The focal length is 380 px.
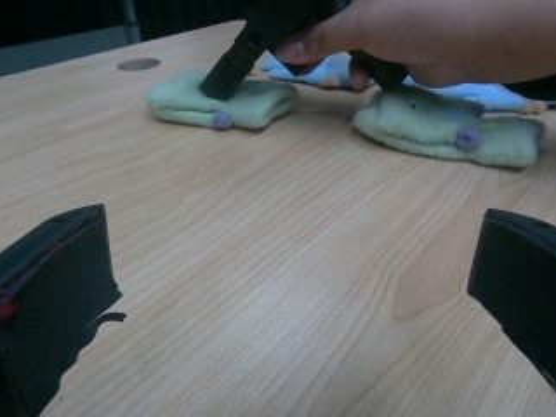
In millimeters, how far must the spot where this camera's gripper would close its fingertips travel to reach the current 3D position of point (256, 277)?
63

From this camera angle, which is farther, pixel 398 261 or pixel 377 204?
pixel 377 204

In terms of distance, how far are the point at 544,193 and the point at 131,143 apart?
271 mm

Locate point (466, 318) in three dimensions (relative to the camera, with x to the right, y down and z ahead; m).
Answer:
(0.076, 0.045, 0.156)

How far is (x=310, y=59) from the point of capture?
26.1 centimetres

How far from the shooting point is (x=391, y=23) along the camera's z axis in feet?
0.745

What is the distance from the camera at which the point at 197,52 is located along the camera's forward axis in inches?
18.37

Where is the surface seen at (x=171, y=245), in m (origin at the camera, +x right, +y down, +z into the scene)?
(-0.054, 0.019, 0.187)

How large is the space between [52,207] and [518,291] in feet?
0.734

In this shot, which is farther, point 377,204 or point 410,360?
point 377,204

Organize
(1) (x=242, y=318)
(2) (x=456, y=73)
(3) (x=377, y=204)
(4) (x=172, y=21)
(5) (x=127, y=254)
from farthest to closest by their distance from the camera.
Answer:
(4) (x=172, y=21) → (2) (x=456, y=73) → (3) (x=377, y=204) → (5) (x=127, y=254) → (1) (x=242, y=318)

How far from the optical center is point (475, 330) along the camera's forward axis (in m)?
0.152

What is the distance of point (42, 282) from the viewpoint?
0.213 feet

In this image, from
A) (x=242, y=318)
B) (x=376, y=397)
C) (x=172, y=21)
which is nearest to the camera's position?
(x=376, y=397)

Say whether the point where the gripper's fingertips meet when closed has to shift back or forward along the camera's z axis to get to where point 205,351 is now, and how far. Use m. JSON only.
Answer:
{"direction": "forward", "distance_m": 0.027}

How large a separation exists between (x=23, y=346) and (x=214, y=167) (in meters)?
0.194

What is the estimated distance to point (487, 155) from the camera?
24.8 centimetres

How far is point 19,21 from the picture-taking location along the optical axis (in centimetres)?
136.8

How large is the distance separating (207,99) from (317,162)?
106 mm

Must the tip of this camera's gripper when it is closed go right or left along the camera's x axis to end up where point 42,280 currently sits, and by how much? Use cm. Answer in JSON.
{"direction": "left", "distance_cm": 4.5}

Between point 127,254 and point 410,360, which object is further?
point 127,254

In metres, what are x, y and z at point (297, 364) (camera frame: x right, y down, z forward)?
(0.007, 0.057, 0.138)

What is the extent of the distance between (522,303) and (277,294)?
0.326 ft

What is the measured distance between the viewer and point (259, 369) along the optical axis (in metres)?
0.136

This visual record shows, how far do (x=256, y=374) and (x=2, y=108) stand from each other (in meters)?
0.348

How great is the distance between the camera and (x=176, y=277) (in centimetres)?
17.0

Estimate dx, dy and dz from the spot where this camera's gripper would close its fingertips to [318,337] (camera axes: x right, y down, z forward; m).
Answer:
(0.013, 0.043, 0.033)
